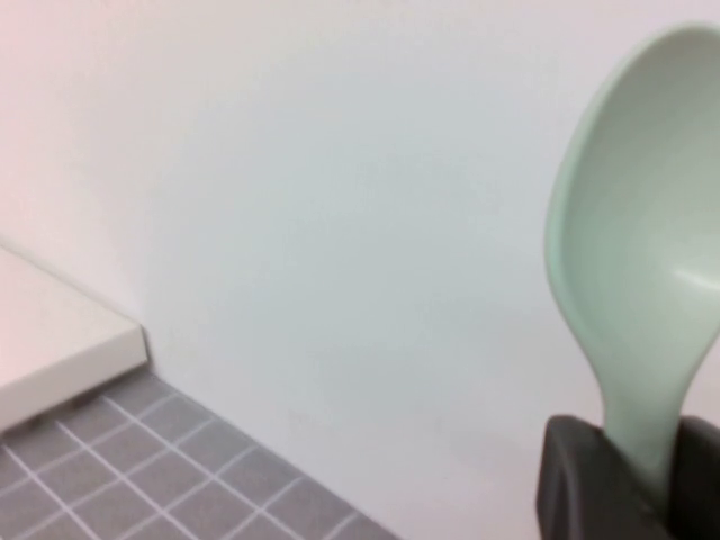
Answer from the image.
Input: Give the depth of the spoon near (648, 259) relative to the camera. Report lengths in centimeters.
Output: 12.0 centimeters
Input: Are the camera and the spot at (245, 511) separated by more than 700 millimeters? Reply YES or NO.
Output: NO
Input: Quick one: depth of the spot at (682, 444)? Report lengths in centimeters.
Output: 10.9 centimeters
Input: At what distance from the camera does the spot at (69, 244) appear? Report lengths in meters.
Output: 0.576 meters
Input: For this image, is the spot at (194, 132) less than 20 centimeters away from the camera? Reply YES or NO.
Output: NO
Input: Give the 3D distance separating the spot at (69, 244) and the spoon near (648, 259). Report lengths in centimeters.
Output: 54.2 centimeters
